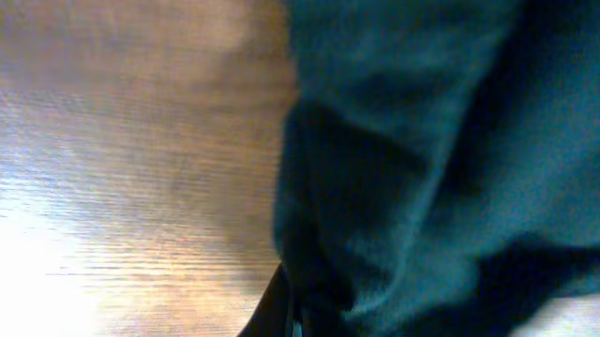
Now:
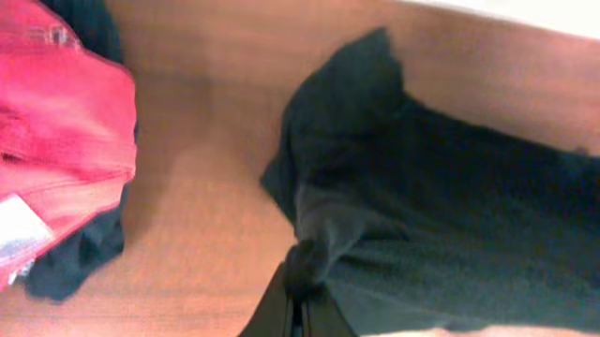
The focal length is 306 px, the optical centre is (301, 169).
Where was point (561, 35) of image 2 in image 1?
out of view
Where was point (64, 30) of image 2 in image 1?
out of view
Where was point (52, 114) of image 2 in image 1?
out of view
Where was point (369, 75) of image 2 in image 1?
out of view
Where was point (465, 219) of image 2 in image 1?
out of view
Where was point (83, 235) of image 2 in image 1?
out of view
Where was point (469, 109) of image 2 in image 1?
out of view
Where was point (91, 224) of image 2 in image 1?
out of view
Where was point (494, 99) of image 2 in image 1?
out of view
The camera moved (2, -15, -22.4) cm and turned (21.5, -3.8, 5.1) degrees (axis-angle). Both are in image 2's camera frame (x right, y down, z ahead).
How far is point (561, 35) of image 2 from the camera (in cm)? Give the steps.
Match in image 1: out of view, so can't triangulate
Estimated depth ≈ 45.0 cm
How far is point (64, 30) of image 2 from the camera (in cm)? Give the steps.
Match in image 1: out of view, so can't triangulate
Estimated depth ≈ 26.2 cm
